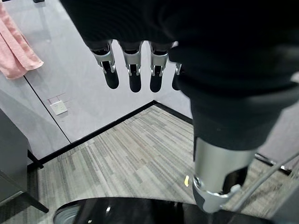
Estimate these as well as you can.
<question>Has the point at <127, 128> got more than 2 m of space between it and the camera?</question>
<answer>no</answer>
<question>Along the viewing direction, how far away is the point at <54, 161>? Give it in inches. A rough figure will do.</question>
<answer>Roughly 40 in.</answer>
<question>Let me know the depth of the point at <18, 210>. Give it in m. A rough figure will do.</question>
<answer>Its depth is about 0.78 m.</answer>
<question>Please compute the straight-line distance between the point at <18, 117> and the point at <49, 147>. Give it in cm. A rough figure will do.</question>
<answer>The distance is about 28 cm.</answer>
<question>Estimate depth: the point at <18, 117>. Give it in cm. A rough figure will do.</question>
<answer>About 87 cm.</answer>
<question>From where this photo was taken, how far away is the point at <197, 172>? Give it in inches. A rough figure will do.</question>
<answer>About 3 in.</answer>
